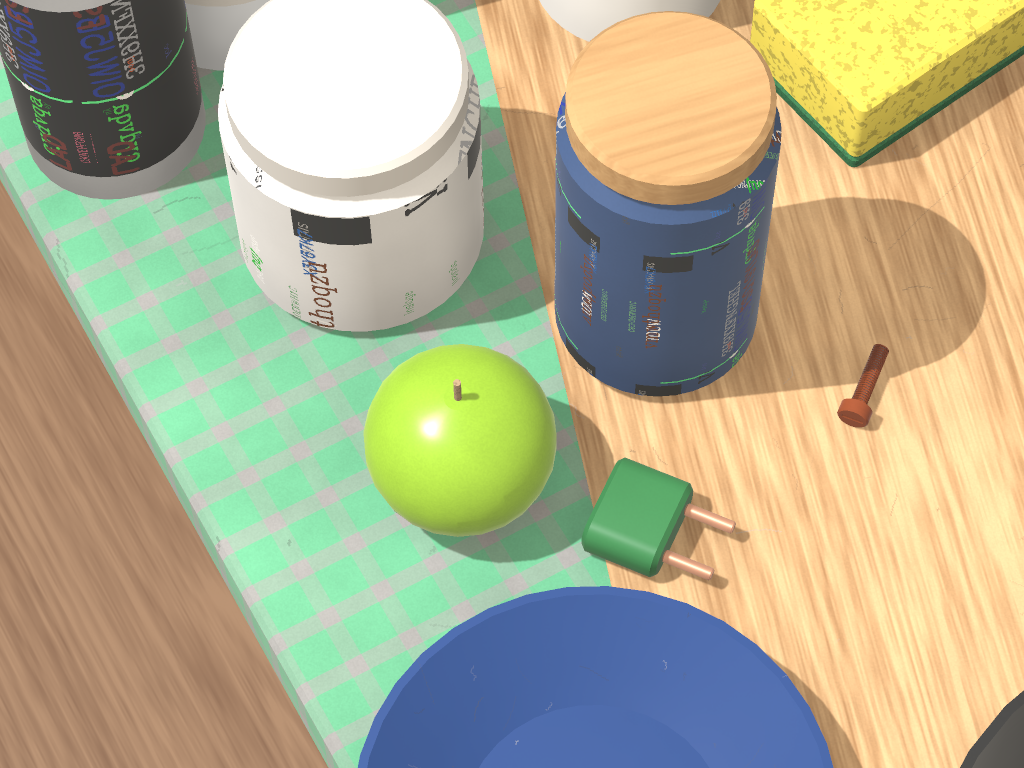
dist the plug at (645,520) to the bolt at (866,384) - 10 centimetres
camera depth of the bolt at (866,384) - 96 centimetres
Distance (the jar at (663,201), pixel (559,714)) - 17 centimetres
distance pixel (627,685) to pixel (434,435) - 10 centimetres
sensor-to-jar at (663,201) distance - 85 centimetres
